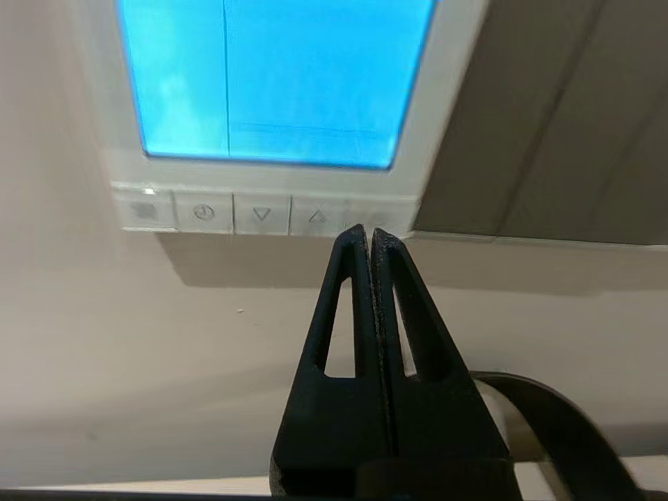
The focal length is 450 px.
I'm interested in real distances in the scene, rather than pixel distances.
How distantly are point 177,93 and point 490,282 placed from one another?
0.144m

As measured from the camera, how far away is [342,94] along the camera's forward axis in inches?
4.41

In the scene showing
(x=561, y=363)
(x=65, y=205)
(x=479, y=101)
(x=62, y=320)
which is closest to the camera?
(x=479, y=101)

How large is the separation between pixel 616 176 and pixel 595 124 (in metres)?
0.023

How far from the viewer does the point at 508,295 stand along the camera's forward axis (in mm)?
200

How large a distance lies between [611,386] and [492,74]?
0.778 ft

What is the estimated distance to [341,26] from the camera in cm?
10.1

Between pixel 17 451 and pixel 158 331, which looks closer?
pixel 158 331

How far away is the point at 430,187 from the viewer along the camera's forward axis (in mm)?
137

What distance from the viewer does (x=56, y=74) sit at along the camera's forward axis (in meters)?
0.118

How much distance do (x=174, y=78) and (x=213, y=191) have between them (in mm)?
33

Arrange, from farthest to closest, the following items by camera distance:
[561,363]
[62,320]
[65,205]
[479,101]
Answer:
1. [561,363]
2. [62,320]
3. [65,205]
4. [479,101]

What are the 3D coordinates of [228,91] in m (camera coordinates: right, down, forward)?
(-0.025, -0.038, 0.108)

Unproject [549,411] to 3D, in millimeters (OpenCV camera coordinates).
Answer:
(115, 86, 238)

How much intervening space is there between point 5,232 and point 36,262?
0.015 metres

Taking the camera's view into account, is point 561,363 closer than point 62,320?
No

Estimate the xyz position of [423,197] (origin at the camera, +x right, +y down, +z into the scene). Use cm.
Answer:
(2.7, -1.6, 13.9)

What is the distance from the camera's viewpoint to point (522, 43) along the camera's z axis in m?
0.110

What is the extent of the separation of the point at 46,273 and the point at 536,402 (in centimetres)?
23.7

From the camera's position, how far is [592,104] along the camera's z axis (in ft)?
0.403

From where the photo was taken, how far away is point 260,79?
10.7cm

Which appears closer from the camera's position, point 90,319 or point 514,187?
point 514,187

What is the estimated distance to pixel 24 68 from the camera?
0.382ft
